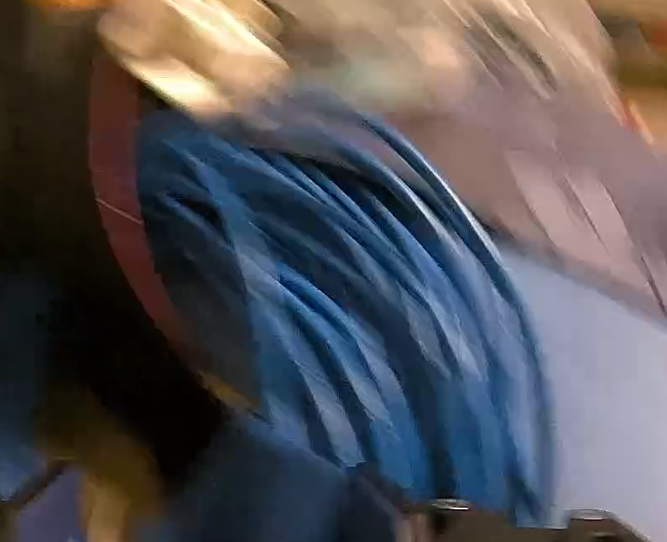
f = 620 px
Pixel (18,464) appears at a camera distance of 28.7 centimeters.
As the crow flies, pixel (49,310) to the dark bag @ (3,139) is 10.1 centimeters.
In camera coordinates, the dark bag @ (3,139) has a depth of 30.5 centimeters.
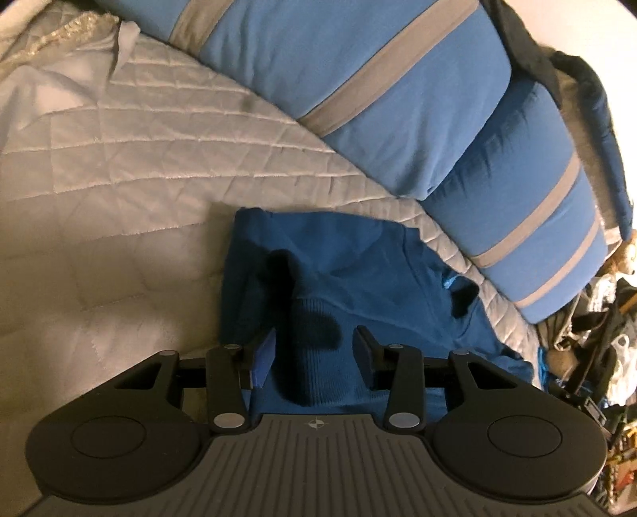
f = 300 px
Pixel (137,78) appears at a camera distance of 21.5 centimeters.
As the crow flies, the pale quilted bed cover @ (120,179) to the dark blue sweater @ (358,263) is 21.3 centimeters.
In camera coordinates, the dark blue sweater @ (358,263) has a depth of 27.0 centimeters.
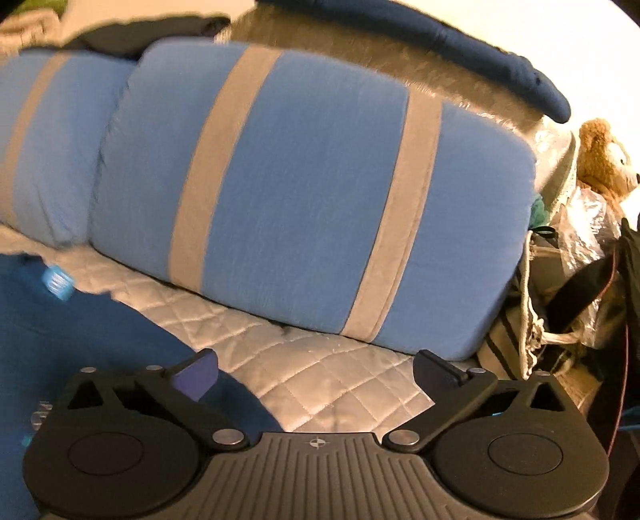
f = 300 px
Pixel (267,35) appears at a camera distance of 34.7 centimeters.
As the crow flies, pixel (489,273) to the grey quilt @ (321,375) is 23.6 centimeters.
In camera coordinates, pixel (344,424) has a depth of 24.9 centimeters.
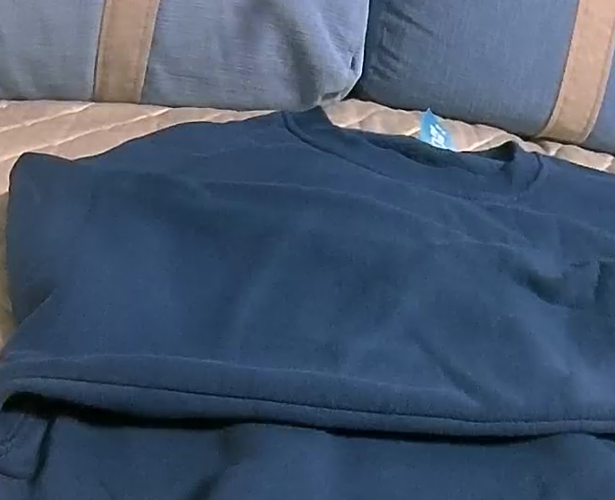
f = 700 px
Pixel (465,402) appears at a camera distance of 25.7 centimeters.
As the crow flies, pixel (465,402) to pixel (508,93) is 40.2 centimeters.
In camera coordinates, pixel (166,246) has a depth of 33.7 centimeters.
